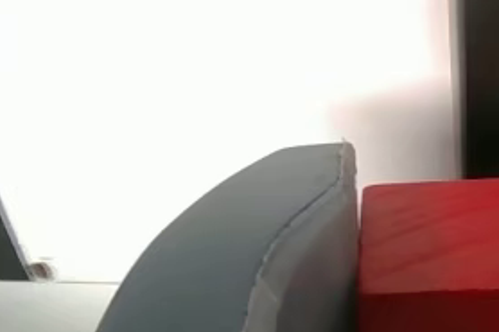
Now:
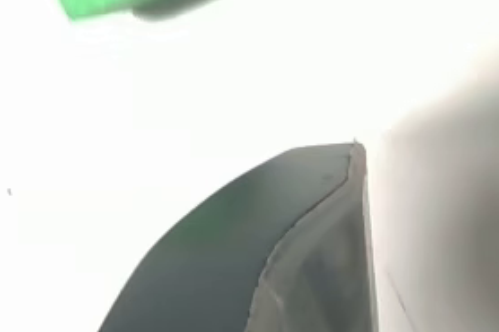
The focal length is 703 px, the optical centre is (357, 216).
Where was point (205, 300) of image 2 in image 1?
on the gripper
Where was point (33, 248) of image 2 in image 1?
out of view
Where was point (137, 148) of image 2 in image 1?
out of view
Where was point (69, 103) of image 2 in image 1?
out of view
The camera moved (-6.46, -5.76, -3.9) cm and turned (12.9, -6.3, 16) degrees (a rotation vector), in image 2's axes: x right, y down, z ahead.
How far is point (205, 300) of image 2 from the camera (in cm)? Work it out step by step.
In image 1: it moves with the camera, so can't triangulate
Estimated depth: about 8.5 cm
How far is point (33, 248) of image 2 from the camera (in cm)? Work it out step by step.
In image 1: out of view, so can't triangulate
Estimated depth: about 26.5 cm
